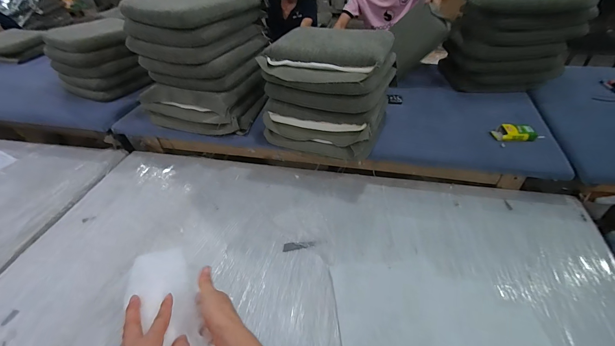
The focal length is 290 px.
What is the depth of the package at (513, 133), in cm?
121.5
